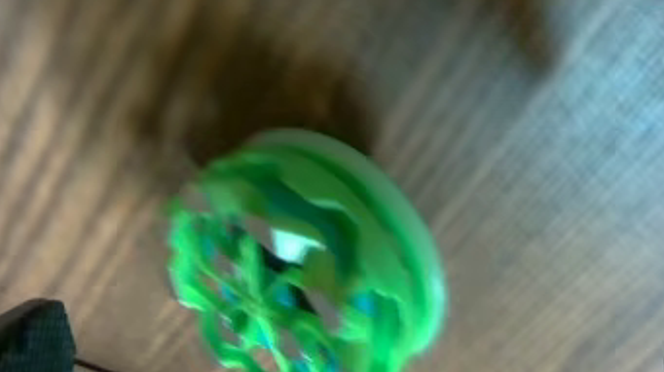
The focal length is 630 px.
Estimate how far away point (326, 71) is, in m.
0.121
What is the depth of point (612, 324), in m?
0.157
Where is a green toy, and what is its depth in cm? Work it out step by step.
Location: (308, 275)
Opposite edges: (204, 170), (401, 367)
Span in the image = sqrt((401 - 204)**2 + (367 - 170)**2) = 279 px
Actual span ~ 4.7 cm
Depth = focal length * actual span / span in the image = 630 * 4.7 / 279 = 10.6 cm
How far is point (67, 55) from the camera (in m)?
0.122
